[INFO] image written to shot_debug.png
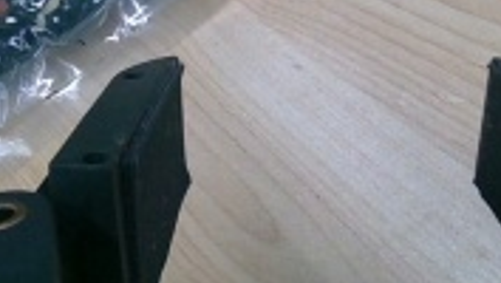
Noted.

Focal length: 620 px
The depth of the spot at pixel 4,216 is 7.2 centimetres.
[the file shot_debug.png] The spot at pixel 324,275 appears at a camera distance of 14.9 centimetres.
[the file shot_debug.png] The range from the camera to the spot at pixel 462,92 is 17.0 centimetres.
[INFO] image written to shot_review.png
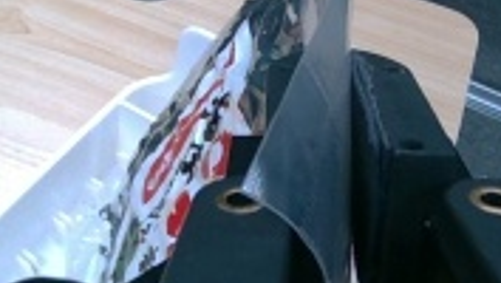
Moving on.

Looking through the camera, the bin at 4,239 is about 29.1 centimetres away.
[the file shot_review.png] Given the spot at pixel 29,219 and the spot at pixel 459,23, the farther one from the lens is the spot at pixel 459,23.
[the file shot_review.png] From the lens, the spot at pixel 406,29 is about 45.8 centimetres away.
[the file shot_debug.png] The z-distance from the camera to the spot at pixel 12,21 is 18.0 centimetres.
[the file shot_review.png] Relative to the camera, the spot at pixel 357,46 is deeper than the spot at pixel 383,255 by 36.1 centimetres.
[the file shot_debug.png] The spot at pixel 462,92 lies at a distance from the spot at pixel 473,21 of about 2.7 centimetres.
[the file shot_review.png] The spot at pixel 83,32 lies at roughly 42.3 centimetres from the camera.
